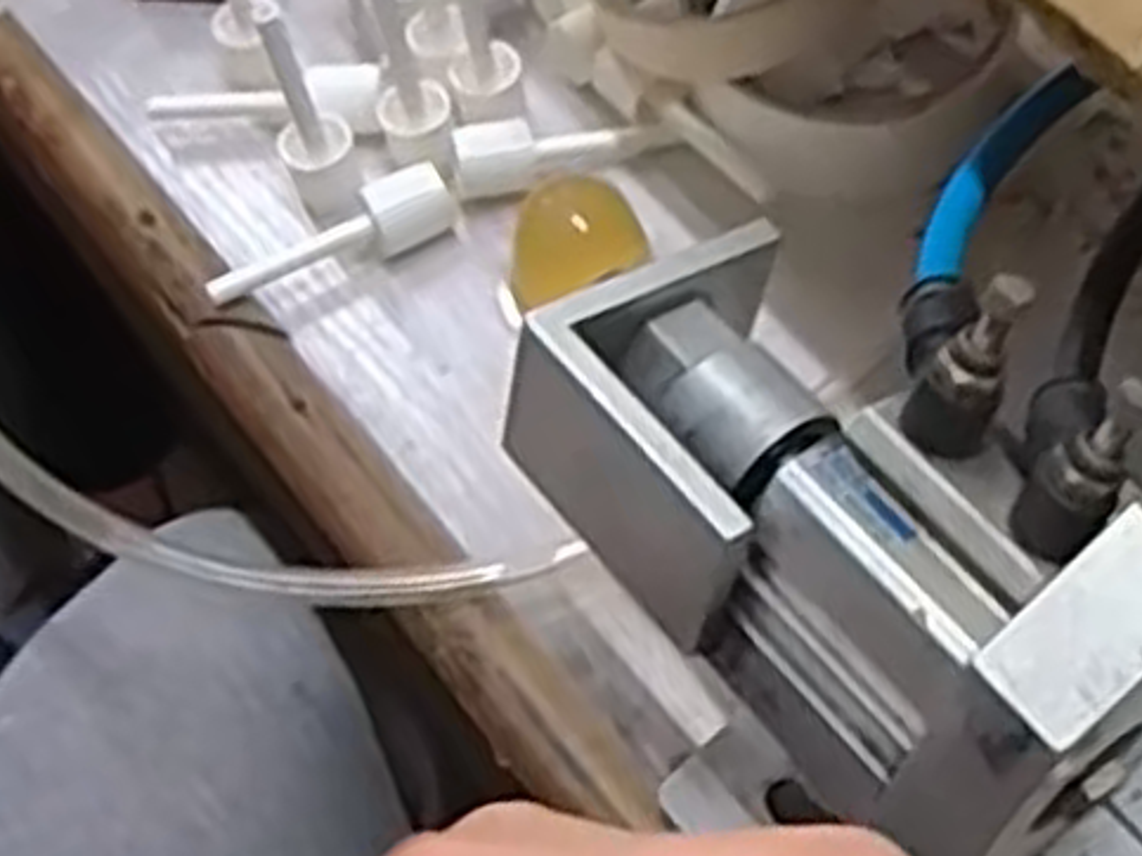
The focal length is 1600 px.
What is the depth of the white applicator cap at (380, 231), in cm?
40.9
